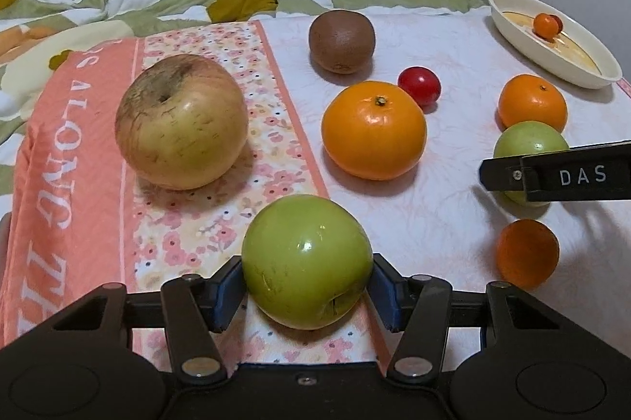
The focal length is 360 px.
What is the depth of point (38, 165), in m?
0.178
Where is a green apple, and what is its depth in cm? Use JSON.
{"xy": [306, 253], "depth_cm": 12.1}
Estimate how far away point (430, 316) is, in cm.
8.3
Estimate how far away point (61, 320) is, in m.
0.073
